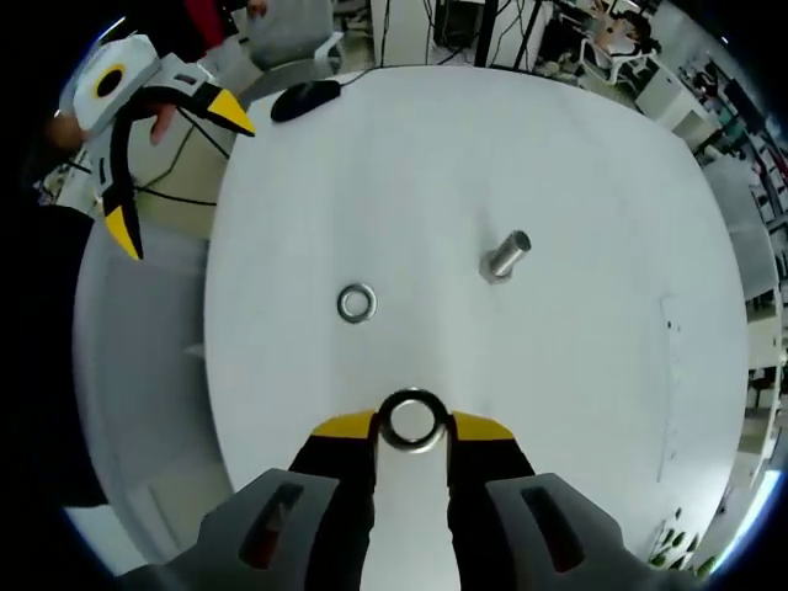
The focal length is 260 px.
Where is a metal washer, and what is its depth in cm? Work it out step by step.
Pixel: (357, 288)
Opposite edges: (357, 283), (357, 323)
Span in the image = 323 - 283 = 40 px
Real span ≈ 3.5 cm
Distance = focal length × real span / span in the image = 260 × 3.5 / 40 = 22.8 cm
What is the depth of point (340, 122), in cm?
27.3
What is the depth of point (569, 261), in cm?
23.1
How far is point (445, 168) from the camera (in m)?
0.25
